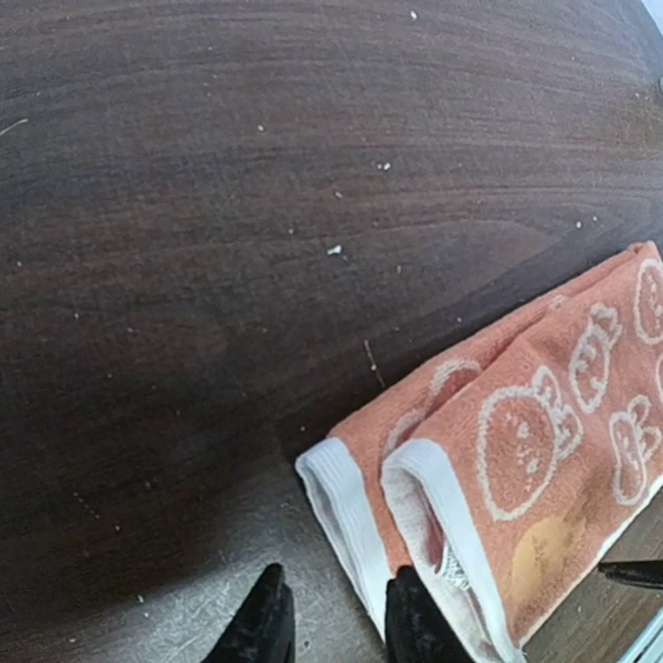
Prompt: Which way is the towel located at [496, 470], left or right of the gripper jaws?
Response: right

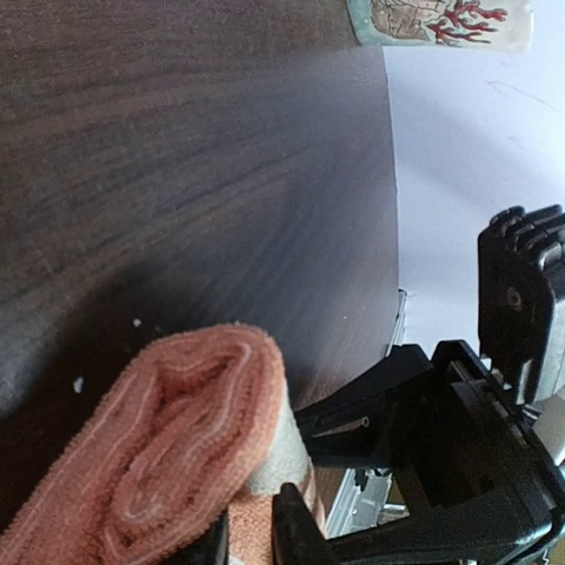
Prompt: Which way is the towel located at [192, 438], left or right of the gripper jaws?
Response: left

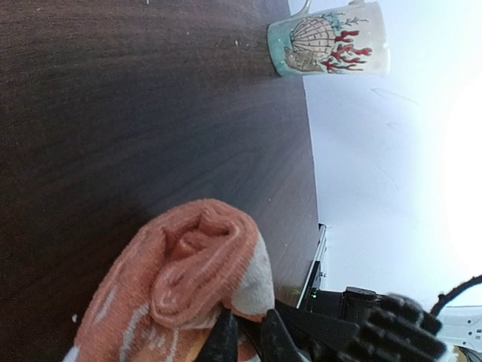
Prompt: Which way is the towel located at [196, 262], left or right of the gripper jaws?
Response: left

